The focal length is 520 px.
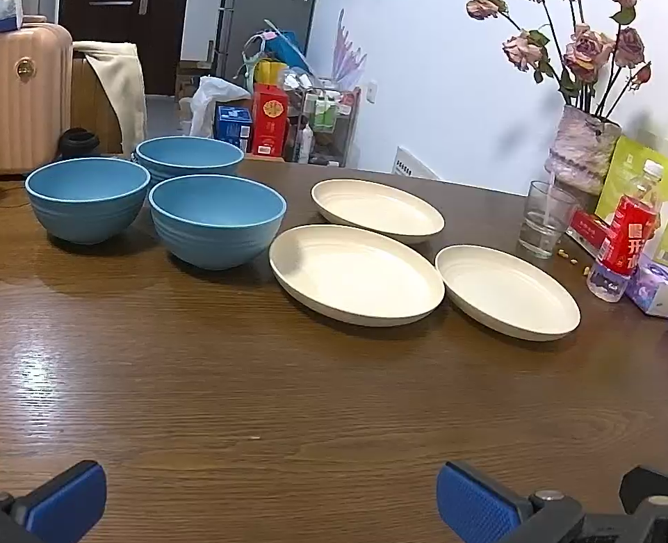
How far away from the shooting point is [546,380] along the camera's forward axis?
511mm

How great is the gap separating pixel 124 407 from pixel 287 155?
6.801 feet

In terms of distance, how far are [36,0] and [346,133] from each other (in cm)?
293.3

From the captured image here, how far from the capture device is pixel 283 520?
0.311 m

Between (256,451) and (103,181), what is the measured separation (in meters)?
0.419

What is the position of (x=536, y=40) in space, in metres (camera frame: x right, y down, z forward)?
(0.399, -0.455, 0.891)

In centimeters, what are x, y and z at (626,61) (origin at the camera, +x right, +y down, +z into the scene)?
(51.1, -37.6, 74.8)

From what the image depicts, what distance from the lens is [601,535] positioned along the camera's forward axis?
7.9cm

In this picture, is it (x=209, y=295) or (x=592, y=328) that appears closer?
(x=209, y=295)

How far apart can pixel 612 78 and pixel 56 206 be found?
2.957 ft

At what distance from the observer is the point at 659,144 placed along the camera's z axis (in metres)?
0.827

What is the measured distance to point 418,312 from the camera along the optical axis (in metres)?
0.554

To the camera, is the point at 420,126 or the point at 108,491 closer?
the point at 108,491

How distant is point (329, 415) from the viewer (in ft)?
1.333

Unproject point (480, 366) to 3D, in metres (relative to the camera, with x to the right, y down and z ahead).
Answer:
(0.150, 0.092, 0.508)

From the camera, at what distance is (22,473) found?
0.285m

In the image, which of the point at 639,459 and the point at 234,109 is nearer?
the point at 639,459

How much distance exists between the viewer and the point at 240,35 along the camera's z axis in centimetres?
297.1

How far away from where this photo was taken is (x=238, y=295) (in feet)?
1.719

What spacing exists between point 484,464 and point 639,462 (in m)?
0.190

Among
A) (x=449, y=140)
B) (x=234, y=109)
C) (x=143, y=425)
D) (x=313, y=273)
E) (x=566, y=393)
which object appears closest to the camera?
(x=143, y=425)

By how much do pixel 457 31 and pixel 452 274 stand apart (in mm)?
1191

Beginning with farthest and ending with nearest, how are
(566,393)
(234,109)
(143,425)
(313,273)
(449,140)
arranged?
(234,109), (449,140), (313,273), (566,393), (143,425)
